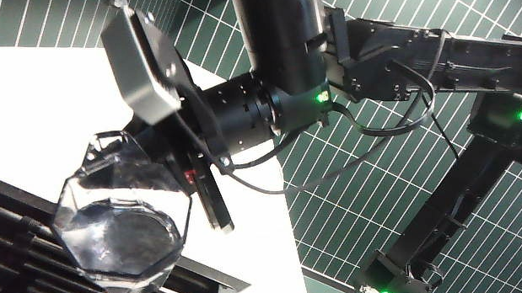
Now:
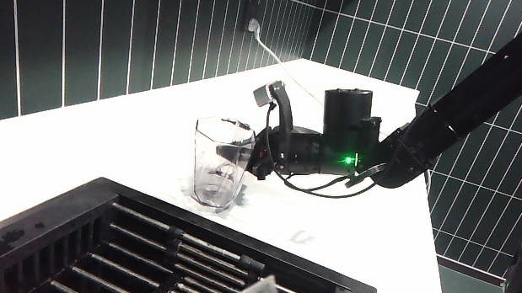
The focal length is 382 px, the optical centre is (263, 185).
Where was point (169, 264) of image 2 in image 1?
[15, 264]
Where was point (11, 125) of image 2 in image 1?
out of view
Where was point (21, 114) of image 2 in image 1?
out of view
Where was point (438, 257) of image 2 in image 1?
hidden
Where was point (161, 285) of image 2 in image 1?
[4, 290]
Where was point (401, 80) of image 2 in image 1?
hidden
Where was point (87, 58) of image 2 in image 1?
out of view
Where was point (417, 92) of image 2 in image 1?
hidden
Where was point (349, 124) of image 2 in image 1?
moved
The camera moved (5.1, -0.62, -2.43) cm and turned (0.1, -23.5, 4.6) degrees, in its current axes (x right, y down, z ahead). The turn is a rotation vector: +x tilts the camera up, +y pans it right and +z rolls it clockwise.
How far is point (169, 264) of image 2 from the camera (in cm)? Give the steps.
Match in image 1: (15, 264)
Lens distortion: small
Without the rotation = (15, 264) rotated by (-0.1, 23.5, -4.6) degrees = (205, 264)
Shift in x = 205 - 169 = 36 px
Pixels from centre = 205 - 263 = -58 px
Depth = (focal length * move right - pixels from centre * move ahead) / shift = (382 * 5.1 - (-58) * (-2.43)) / 36 = (1948.2 - 140.94) / 36 = 1807.26 / 36 = 50.2 cm
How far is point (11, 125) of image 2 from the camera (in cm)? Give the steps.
Match in image 1: out of view, so can't triangulate
Depth ~ 50.6 cm
